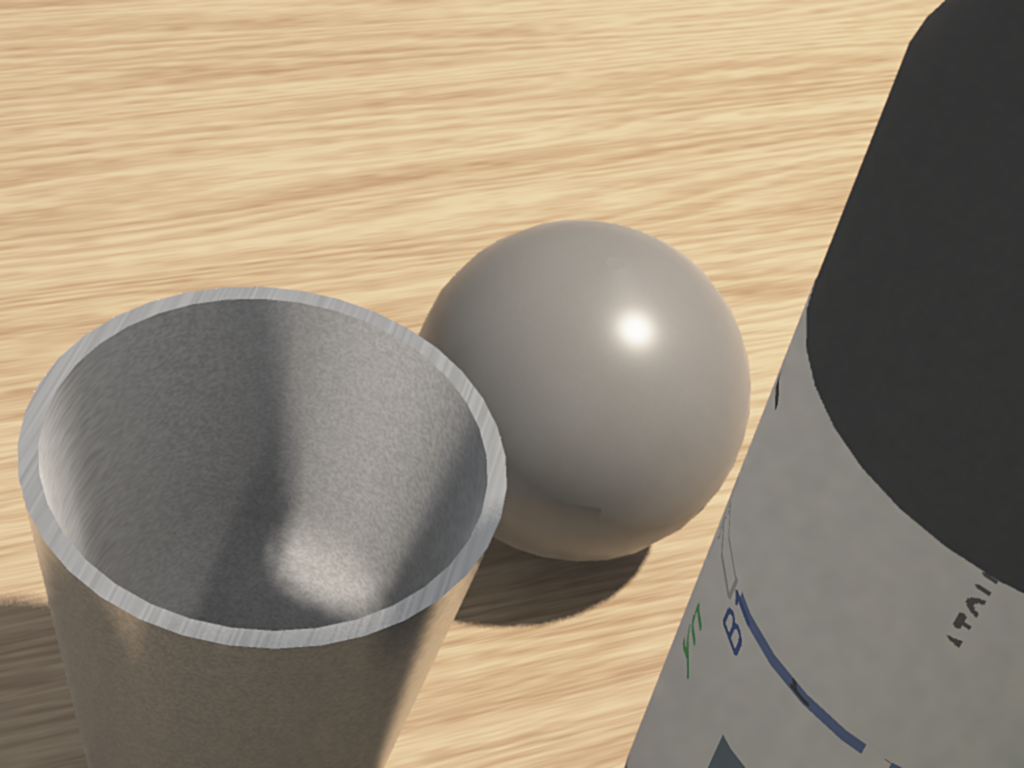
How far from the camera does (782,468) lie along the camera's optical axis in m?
0.216

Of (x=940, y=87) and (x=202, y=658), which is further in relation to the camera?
(x=202, y=658)

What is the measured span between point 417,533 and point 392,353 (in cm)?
3.3

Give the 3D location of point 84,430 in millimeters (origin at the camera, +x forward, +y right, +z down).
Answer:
(282, -69, 8)

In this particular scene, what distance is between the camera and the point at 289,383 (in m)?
0.302

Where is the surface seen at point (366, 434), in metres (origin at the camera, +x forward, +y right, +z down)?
(0.303, -0.025, 0.009)

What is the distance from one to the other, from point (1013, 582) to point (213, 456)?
16.1cm

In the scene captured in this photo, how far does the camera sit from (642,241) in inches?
13.78

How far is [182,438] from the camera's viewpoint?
11.93 inches

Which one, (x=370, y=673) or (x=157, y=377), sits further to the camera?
(x=157, y=377)

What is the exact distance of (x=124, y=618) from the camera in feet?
0.799

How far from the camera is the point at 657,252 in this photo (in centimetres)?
34.8

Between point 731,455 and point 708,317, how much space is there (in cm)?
2.9

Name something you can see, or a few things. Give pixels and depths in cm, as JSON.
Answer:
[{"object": "cup", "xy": [254, 525], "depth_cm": 32.1}]

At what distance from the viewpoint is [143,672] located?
0.253 metres

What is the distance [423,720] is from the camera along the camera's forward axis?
0.343 meters

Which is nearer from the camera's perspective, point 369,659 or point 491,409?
point 369,659

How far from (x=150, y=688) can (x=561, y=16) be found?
323 millimetres
